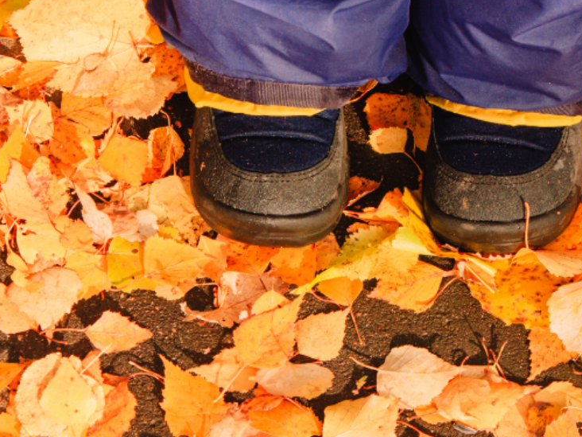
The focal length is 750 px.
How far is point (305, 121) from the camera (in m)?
0.387
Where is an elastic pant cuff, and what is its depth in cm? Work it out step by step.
Pixel: (269, 90)
Edges: (190, 78), (347, 101)
Apparent span = sqrt((347 - 190)^2 + (101 - 78)^2) = 159 px
True span ≈ 7.8 cm
Depth = focal length * true span / apparent span = 750 * 7.8 / 159 = 36.8 cm
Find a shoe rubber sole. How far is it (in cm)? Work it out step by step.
Pixel: (500, 229)
Edges: (432, 230), (571, 222)
Apparent span = sqrt((571 - 432)^2 + (230 - 222)^2) = 139 px
True span ≈ 7.3 cm
Depth = focal length * true span / apparent span = 750 * 7.3 / 139 = 39.4 cm
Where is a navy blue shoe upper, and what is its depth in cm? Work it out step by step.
Pixel: (491, 144)
Edges: (435, 138), (556, 149)
Apparent span = sqrt((556 - 435)^2 + (149 - 138)^2) = 121 px
True span ≈ 6.2 cm
Depth = focal length * true span / apparent span = 750 * 6.2 / 121 = 38.4 cm
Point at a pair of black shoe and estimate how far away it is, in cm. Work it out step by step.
Pixel: (458, 177)
Edges: (193, 173), (580, 184)
Apparent span = sqrt((580 - 193)^2 + (184 - 173)^2) = 387 px
True span ≈ 19.9 cm
Depth = focal length * true span / apparent span = 750 * 19.9 / 387 = 38.6 cm
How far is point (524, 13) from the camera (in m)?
0.316
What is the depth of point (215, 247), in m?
0.417
